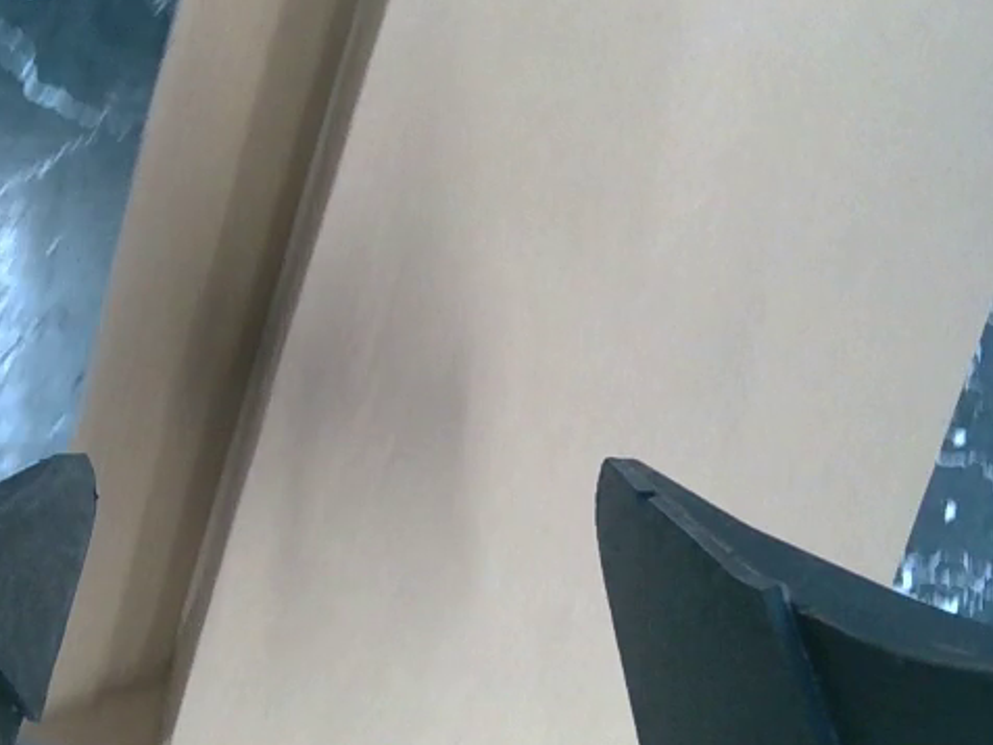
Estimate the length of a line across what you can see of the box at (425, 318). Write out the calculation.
True size ≈ 22.6 cm
Opposite edges: (122, 243), (935, 446)
Size in pixels = √((935 − 122)² + (446 − 243)²) = 838 px
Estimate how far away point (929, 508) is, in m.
0.320
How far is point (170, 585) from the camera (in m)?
0.261
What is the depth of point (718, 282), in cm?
22.6
